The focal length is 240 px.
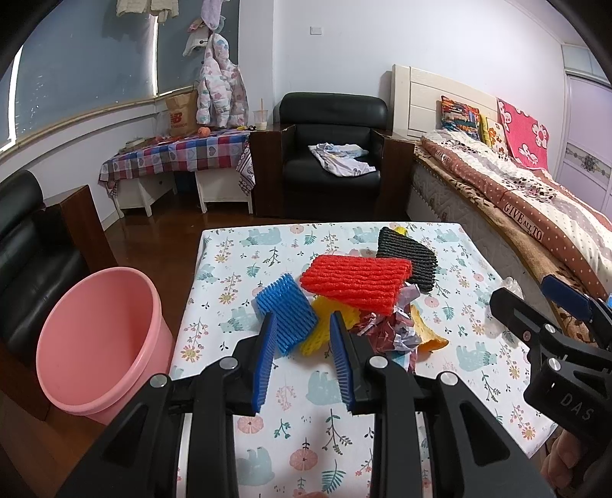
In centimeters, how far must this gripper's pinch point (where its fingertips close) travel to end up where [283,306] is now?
12.7

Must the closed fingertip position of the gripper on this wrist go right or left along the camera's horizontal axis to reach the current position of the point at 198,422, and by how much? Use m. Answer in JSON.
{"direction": "left", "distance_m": 0.029}

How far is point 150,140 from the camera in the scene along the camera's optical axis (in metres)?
1.48

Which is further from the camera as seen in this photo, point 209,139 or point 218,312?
point 209,139

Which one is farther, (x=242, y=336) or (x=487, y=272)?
(x=487, y=272)

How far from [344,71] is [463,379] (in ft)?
6.59

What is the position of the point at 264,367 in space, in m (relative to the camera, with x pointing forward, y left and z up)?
(0.084, 0.015, -0.042)

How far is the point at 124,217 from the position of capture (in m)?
1.59

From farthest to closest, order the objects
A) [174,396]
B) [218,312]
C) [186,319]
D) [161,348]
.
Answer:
[218,312] → [186,319] → [161,348] → [174,396]

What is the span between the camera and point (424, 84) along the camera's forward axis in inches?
49.22

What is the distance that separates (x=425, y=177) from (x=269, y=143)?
842 mm

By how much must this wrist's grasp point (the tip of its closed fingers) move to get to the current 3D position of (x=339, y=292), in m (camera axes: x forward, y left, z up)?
(0.064, -0.030, 0.008)

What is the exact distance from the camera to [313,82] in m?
1.47

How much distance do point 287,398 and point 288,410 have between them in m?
0.01

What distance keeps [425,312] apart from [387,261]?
0.12 m

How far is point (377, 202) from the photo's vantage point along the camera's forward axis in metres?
1.28

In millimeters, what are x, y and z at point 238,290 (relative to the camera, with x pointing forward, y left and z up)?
(304, 87, -40)

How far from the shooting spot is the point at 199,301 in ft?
0.90

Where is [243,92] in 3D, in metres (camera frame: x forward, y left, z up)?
(1.379, 0.453, 1.241)

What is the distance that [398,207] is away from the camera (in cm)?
129.9

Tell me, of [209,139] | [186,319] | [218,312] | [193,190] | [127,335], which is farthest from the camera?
[193,190]

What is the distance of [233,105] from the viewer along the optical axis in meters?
1.45

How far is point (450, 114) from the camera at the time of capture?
1.26m

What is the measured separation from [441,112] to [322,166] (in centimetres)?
115.9

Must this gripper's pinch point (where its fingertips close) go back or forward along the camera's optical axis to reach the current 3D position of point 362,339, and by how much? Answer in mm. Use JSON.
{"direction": "back", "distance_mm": 36}

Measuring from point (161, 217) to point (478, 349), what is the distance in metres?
1.92

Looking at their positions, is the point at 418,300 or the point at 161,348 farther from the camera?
the point at 418,300
